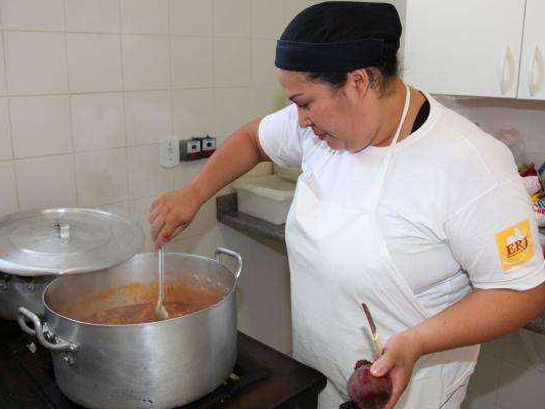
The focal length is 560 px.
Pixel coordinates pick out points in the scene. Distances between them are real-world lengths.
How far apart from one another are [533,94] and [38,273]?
1.35m

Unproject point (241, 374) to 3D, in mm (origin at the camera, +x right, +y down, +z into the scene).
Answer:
(-59, 330, 1079)

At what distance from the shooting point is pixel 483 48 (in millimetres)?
1644

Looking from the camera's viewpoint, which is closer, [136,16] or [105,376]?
[105,376]

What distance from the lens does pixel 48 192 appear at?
1.54 metres

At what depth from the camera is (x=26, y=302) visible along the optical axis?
1.23 m

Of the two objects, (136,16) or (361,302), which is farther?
(136,16)

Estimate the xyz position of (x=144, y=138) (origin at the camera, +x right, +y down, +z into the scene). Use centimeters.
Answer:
(-40, -20, 172)

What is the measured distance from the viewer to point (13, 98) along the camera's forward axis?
56.4 inches

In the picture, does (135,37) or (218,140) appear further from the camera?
(218,140)

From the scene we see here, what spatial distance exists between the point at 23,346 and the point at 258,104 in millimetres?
1183

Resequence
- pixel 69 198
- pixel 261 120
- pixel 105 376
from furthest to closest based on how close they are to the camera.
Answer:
pixel 69 198
pixel 261 120
pixel 105 376

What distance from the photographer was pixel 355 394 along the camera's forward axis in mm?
775

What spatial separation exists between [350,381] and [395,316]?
0.26 metres

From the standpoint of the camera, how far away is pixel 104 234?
4.17 feet

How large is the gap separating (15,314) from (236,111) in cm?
103

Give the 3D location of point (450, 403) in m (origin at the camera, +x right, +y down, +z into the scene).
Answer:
(0.37, 0.41, 1.16)

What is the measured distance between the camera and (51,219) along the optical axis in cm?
132

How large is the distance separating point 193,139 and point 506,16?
998 millimetres

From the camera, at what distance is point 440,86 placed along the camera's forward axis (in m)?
1.77

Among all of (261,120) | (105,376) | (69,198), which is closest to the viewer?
(105,376)

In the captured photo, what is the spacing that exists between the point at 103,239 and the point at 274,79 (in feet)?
3.41

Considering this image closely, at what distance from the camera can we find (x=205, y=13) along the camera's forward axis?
70.4 inches
